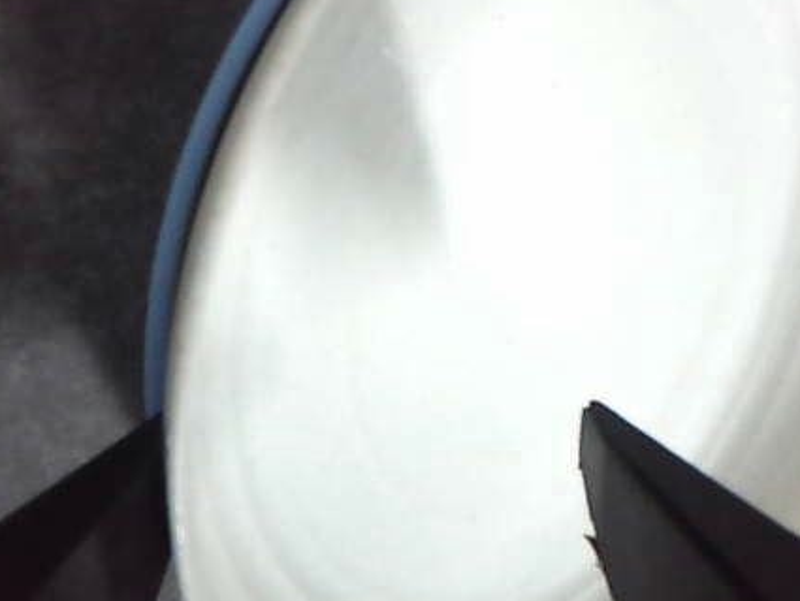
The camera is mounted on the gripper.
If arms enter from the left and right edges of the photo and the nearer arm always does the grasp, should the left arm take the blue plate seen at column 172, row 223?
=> yes
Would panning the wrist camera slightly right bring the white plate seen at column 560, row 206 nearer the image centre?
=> yes
